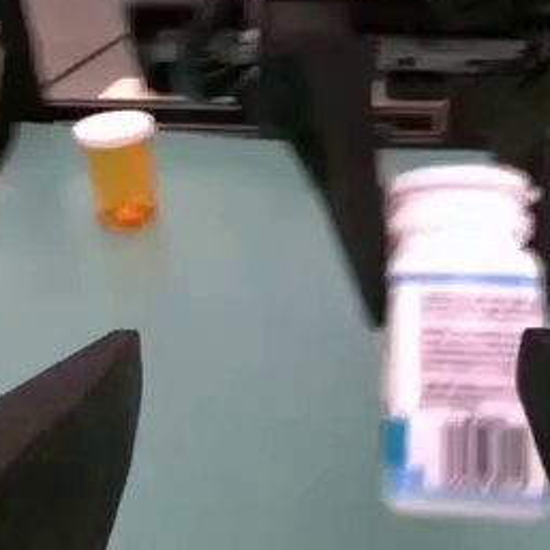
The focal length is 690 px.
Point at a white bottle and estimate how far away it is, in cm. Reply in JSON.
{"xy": [465, 275], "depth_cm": 16.5}
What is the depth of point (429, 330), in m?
0.16
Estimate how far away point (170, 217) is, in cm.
45.0
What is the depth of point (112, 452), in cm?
9.1
